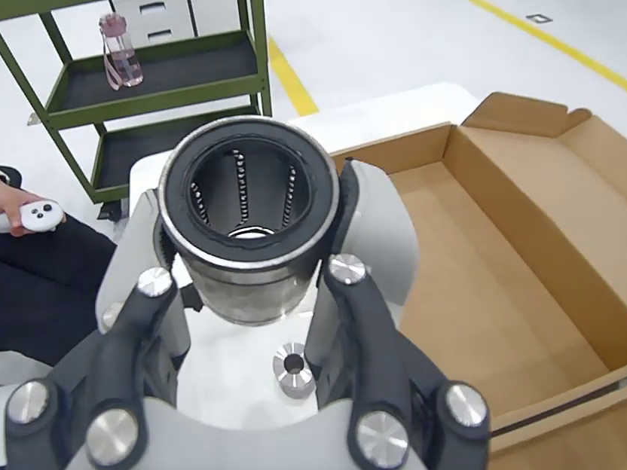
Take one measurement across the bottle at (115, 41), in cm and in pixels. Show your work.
Actual size ≈ 21.5 cm
Edge pixels: (109, 14), (127, 86)
Size in the image = √((127 − 109)² + (86 − 14)²) = 74 px
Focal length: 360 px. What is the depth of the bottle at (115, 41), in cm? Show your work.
Distance from the camera = focal length × actual size ÷ size in the image = 360 × 21.5 ÷ 74 = 104.6 cm
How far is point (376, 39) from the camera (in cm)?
201.8
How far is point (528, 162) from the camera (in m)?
0.43
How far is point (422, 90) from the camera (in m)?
0.63
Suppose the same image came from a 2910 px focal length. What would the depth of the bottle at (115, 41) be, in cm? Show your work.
Distance from the camera = focal length × actual size ÷ size in the image = 2910 × 21.5 ÷ 74 = 845.5 cm
